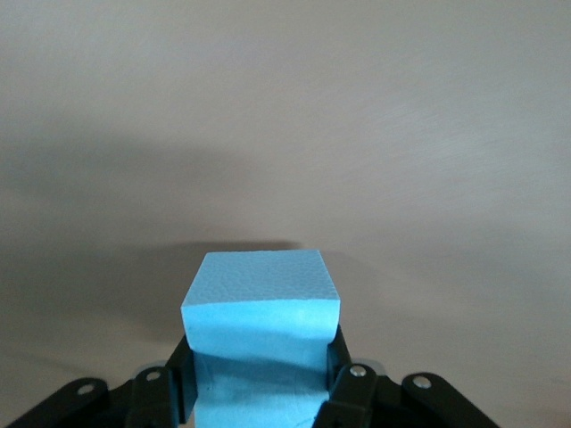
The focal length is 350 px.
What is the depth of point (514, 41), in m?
0.19
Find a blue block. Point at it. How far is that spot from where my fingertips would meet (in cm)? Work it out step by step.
Where the fingertips would meet: at (265, 341), depth ≈ 16.4 cm
Blue block: at (260, 309), depth ≈ 12.7 cm
Forward = object depth - fingertip depth = 12.7 - 16.4 = -3.7 cm
Right of the fingertips ≈ 0.1 cm
Down from the fingertips ≈ -2.5 cm
Distance = √(forward² + right² + down²) = √((-3.7)² + 0.1² + (-2.5)²) = 4.5 cm
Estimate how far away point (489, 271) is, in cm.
21.2
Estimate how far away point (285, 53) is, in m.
0.18
